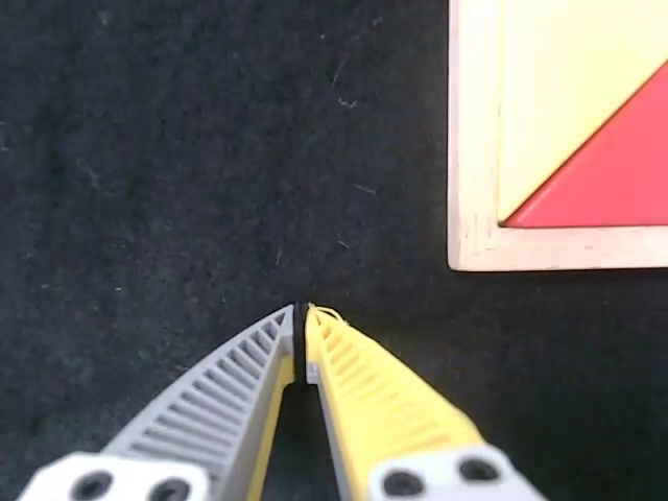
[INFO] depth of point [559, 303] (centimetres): 13.3
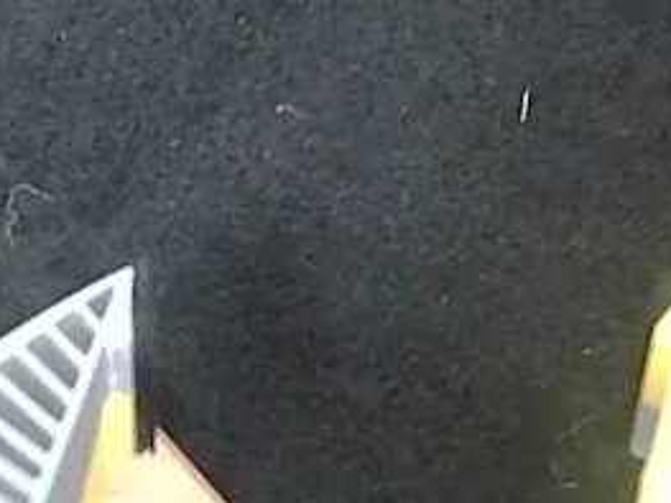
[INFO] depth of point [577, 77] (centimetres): 15.6
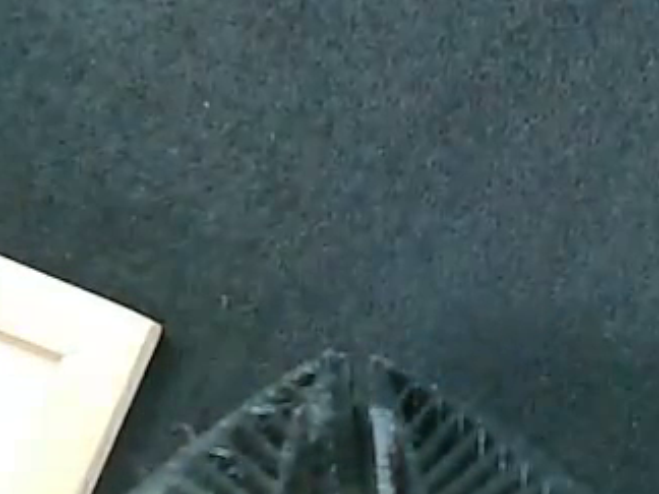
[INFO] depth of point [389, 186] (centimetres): 14.9
